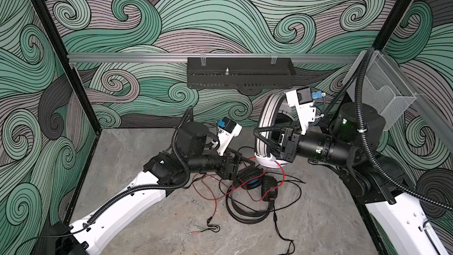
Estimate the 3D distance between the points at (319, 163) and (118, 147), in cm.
93.6
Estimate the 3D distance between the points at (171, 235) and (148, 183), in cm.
46.9
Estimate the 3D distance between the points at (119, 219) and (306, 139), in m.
0.393
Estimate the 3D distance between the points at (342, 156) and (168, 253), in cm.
65.2
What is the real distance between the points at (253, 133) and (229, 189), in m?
0.470
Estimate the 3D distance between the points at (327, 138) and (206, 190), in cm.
61.3
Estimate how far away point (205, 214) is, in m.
0.947
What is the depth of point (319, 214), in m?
0.953
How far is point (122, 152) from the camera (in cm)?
115.6
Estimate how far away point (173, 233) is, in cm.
89.7
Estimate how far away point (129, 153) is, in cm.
116.6
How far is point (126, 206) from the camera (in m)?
0.465
